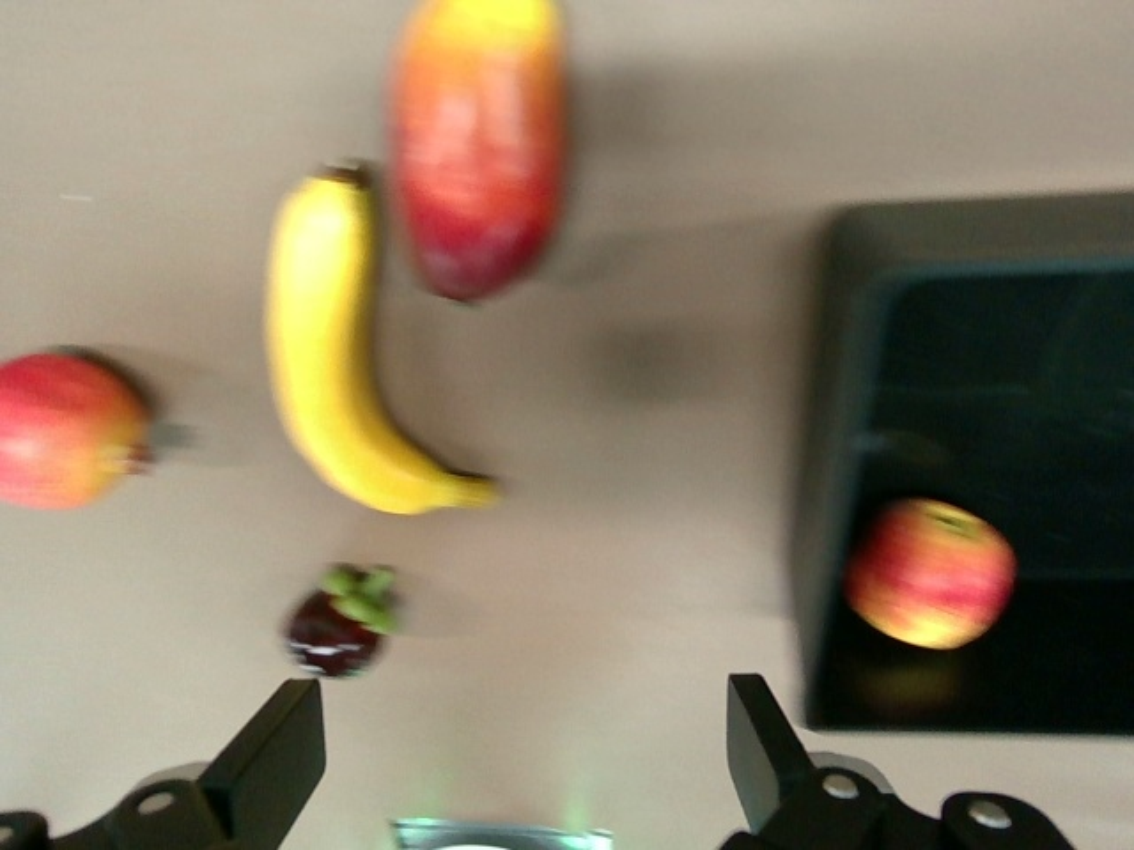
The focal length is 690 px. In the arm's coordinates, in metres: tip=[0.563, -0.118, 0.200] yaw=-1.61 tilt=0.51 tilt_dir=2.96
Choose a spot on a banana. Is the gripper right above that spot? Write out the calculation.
Banana: pixel (325, 238)
Spot straight below the gripper: (582, 322)
Gap right in the picture ≈ -0.106 m
Gap up in the picture ≈ 0.052 m
Picture right, in the arm's axes = (cos(yaw), sin(yaw)) = (cos(-1.61), sin(-1.61)) = (-0.039, -0.999)
Picture up, in the arm's axes = (-sin(yaw), cos(yaw)) = (0.999, -0.039)
Move = gap right · picture right + gap up · picture up = -0.106 · (-0.039, -0.999) + 0.052 · (0.999, -0.039) = (0.056, 0.104) m
New position = tip + move = (0.563, -0.118) + (0.056, 0.104) = (0.619, -0.014) m
Distance to move = √(0.056² + 0.104²) = 0.118 m
Lined up (within 0.02 m)? 0.118 ≥ 0.02, so no
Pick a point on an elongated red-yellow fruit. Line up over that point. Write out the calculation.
Elongated red-yellow fruit: pixel (479, 75)
Spot straight below the gripper: (582, 322)
Gap right in the picture ≈ -0.032 m
Gap up in the picture ≈ 0.114 m
Picture right, in the arm's axes = (cos(yaw), sin(yaw)) = (cos(-1.61), sin(-1.61)) = (-0.039, -0.999)
Picture up, in the arm's axes = (-sin(yaw), cos(yaw)) = (0.999, -0.039)
Move = gap right · picture right + gap up · picture up = -0.032 · (-0.039, -0.999) + 0.114 · (0.999, -0.039) = (0.115, 0.028) m
New position = tip + move = (0.563, -0.118) + (0.115, 0.028) = (0.678, -0.090) m
Distance to move = √(0.115² + 0.028²) = 0.118 m
Lined up already (within 0.02 m)? 0.118 ≥ 0.02, so no
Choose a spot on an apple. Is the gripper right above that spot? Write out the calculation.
Apple: pixel (931, 574)
Spot straight below the gripper: (582, 322)
Gap right in the picture ≈ 0.173 m
Gap up in the picture ≈ -0.104 m
Picture right, in the arm's axes = (cos(yaw), sin(yaw)) = (cos(-1.61), sin(-1.61)) = (-0.039, -0.999)
Picture up, in the arm's axes = (-sin(yaw), cos(yaw)) = (0.999, -0.039)
Move = gap right · picture right + gap up · picture up = 0.173 · (-0.039, -0.999) + (-0.104) · (0.999, -0.039) = (-0.111, -0.169) m
New position = tip + move = (0.563, -0.118) + (-0.111, -0.169) = (0.452, -0.287) m
Distance to move = √((-0.111)² + (-0.169)²) = 0.202 m
Lined up (within 0.02 m)? 0.202 ≥ 0.02, so no
